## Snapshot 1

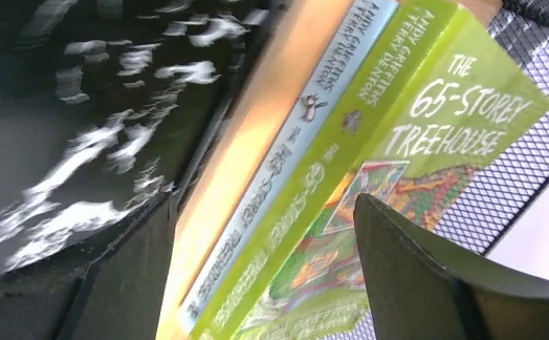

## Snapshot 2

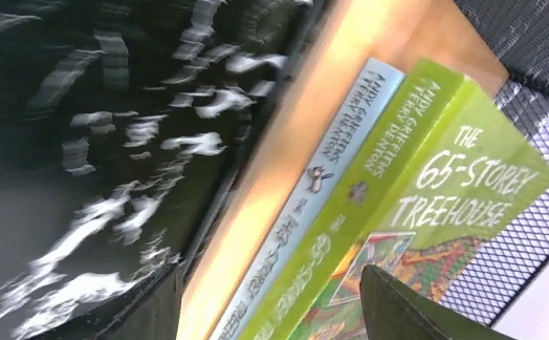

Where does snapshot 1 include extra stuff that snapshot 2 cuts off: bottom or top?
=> Bottom.
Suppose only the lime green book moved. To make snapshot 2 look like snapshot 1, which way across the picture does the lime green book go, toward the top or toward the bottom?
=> Toward the top.
